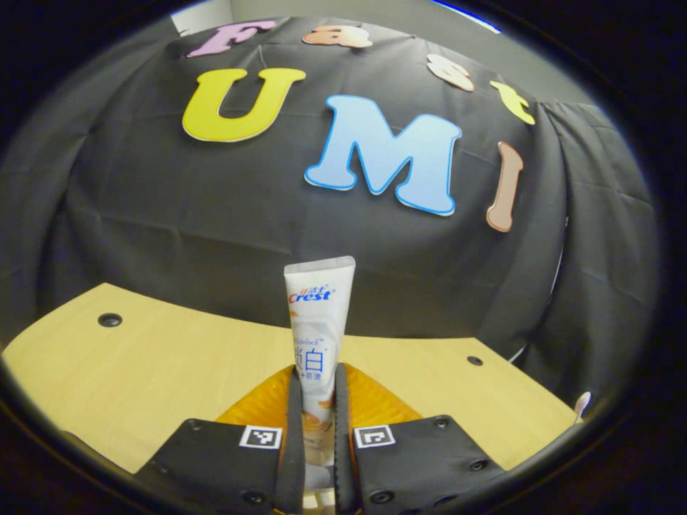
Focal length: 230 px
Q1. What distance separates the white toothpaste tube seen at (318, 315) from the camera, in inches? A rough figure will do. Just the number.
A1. 4

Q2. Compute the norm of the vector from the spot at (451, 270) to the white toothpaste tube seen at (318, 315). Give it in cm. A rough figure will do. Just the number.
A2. 76

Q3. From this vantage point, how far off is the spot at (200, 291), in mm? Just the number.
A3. 613

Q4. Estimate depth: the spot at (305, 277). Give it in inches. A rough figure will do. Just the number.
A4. 4

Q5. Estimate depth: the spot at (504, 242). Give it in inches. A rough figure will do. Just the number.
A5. 27

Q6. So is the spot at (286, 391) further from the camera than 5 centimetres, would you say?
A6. yes

